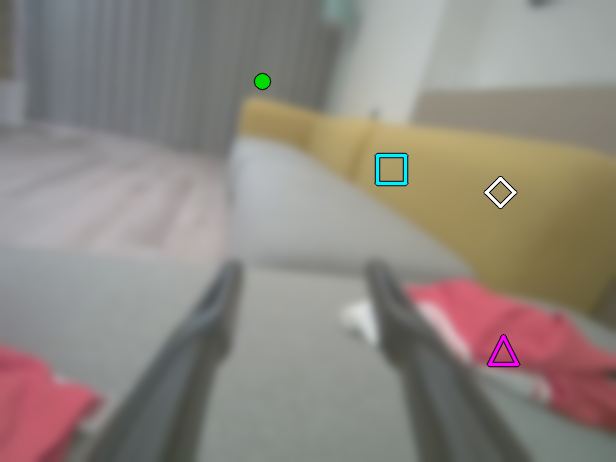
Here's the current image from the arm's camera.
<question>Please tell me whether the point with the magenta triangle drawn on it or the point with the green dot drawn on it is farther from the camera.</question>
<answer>the point with the green dot drawn on it</answer>
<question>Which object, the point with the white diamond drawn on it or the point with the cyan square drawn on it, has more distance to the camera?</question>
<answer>the point with the cyan square drawn on it</answer>
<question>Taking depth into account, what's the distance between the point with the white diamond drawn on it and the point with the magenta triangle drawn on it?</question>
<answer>approximately 63.2 cm</answer>
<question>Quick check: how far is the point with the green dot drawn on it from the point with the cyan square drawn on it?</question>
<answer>approximately 252.2 cm</answer>
